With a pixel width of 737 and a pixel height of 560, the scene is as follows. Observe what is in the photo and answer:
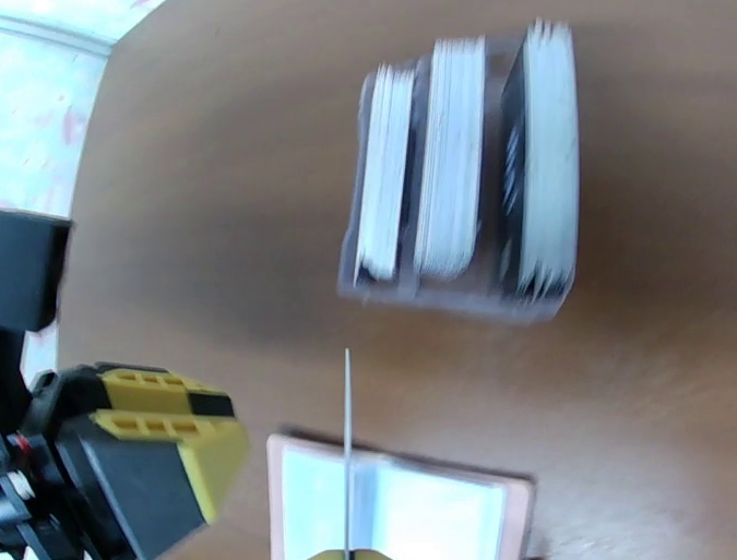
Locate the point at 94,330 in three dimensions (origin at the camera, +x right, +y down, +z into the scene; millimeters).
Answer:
(-307, 49, 445)

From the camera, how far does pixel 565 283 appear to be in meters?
0.124

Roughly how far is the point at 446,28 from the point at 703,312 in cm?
20.2

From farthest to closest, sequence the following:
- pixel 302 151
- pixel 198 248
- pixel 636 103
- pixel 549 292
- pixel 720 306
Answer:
pixel 198 248, pixel 302 151, pixel 636 103, pixel 720 306, pixel 549 292

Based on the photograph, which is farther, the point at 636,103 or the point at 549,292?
the point at 636,103

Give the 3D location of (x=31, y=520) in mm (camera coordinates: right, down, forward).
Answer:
(-126, 85, 115)

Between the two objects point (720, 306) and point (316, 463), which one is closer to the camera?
point (720, 306)

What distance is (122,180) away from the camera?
43.7 cm

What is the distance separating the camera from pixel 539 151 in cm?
12.9

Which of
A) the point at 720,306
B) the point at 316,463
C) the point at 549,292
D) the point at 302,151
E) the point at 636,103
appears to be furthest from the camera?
the point at 302,151

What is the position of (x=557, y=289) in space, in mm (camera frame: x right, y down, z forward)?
(55, 2, 127)

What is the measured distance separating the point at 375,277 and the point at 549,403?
96mm

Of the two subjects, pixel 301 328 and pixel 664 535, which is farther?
pixel 301 328

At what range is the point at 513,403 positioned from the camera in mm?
198

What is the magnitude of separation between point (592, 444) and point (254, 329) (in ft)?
0.701

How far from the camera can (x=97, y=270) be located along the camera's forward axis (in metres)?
0.450

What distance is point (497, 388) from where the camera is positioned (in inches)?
8.01

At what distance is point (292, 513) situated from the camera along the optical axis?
261 mm

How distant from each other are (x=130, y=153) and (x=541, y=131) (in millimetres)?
444

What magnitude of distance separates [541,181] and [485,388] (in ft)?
0.368

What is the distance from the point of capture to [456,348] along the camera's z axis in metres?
0.217

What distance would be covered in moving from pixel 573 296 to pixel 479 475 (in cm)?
9.6

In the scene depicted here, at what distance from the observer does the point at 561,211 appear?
124 millimetres
